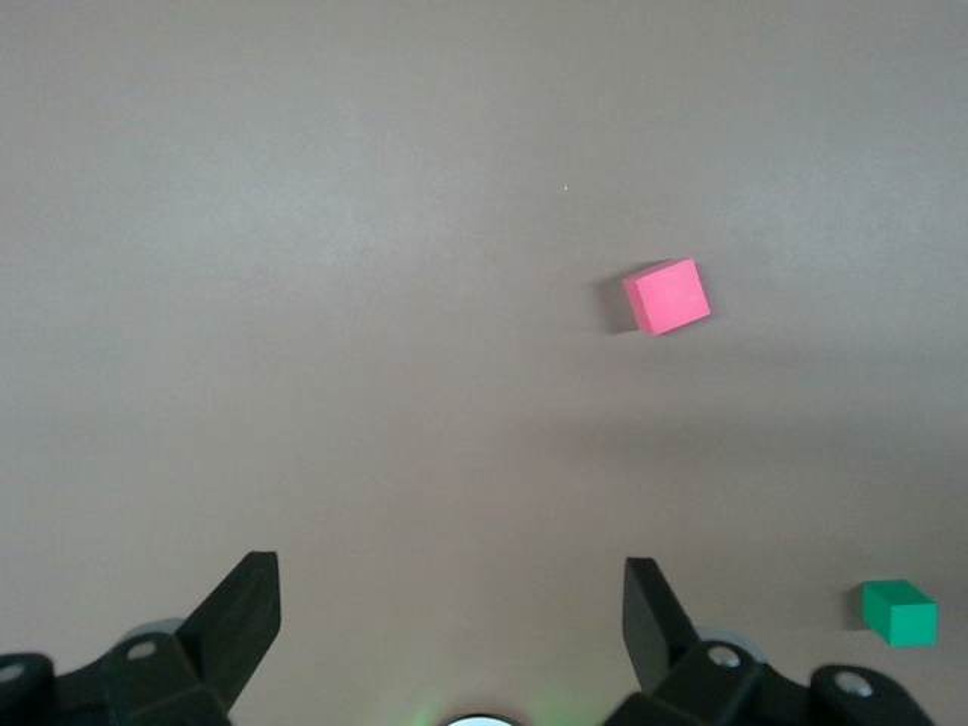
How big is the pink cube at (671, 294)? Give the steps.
Physical size ≈ 6.8 cm
Endpoints: (633, 308), (700, 284)
Apparent size = sqrt((700 - 633)^2 + (308 - 284)^2) = 71 px
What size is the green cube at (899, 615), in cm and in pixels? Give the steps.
Physical size ≈ 6.9 cm
Endpoints: (899, 581), (899, 645)
Apparent size = 645 - 581 = 64 px
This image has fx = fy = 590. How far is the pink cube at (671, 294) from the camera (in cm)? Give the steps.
Distance from the camera = focal length * physical size / apparent size = 590 * 6.8 / 71 = 56.5 cm
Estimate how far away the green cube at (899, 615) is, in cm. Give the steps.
Distance from the camera = focal length * physical size / apparent size = 590 * 6.9 / 64 = 63.6 cm
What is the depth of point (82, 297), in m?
0.640
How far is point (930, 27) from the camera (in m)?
0.586
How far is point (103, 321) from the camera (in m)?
0.644
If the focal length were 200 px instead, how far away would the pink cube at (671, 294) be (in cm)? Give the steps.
Distance from the camera = focal length * physical size / apparent size = 200 * 6.8 / 71 = 19.2 cm
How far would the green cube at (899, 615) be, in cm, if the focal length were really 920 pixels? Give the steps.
Distance from the camera = focal length * physical size / apparent size = 920 * 6.9 / 64 = 99.2 cm
